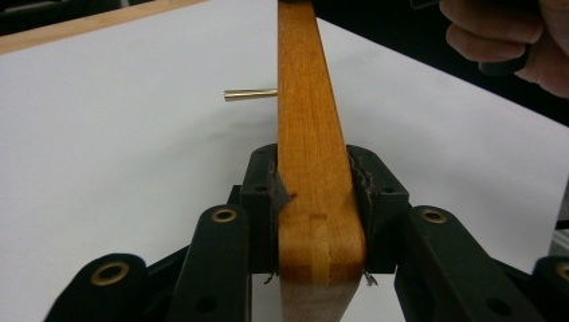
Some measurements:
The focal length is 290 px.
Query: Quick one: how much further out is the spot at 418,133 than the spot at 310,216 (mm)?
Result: Approximately 213 mm.
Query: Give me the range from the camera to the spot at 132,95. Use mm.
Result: Approximately 286 mm.
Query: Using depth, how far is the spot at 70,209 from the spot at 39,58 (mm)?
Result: Approximately 220 mm.
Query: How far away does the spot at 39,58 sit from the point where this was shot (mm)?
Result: Approximately 314 mm.
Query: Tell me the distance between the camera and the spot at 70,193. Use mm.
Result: Approximately 207 mm.
